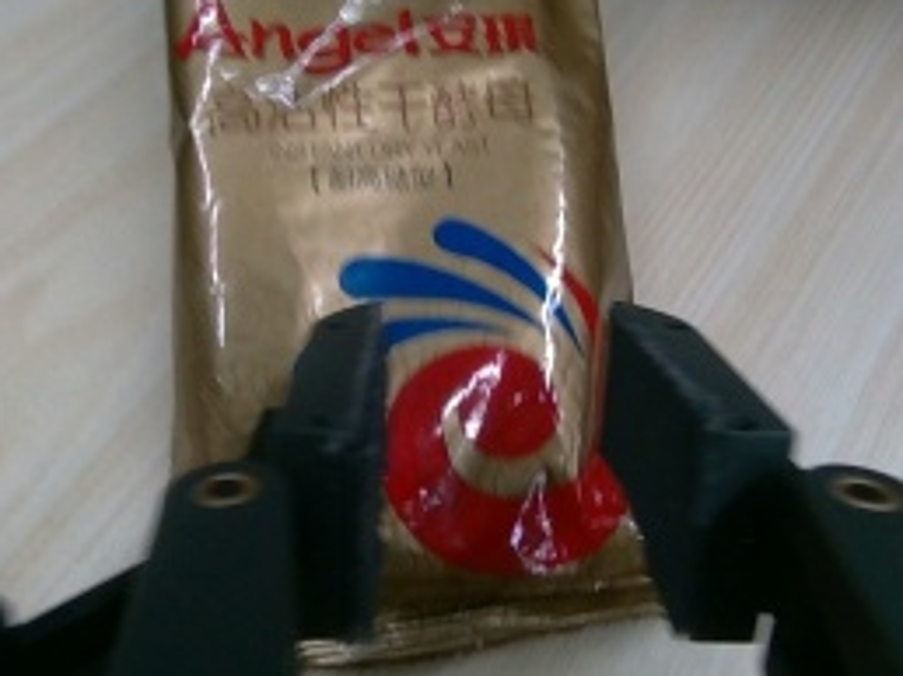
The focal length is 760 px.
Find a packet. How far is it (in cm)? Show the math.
Position in the image: (397, 162)
Opposite edges: (180, 286), (624, 253)
Apparent size = √((624 − 180)² + (286 − 253)²) = 445 px
Actual size ≈ 7.6 cm
Distance from the camera = focal length × actual size ÷ apparent size = 760 × 7.6 ÷ 445 = 13.0 cm
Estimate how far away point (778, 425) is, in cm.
7.4
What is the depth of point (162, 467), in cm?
14.3
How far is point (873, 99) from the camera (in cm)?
18.7
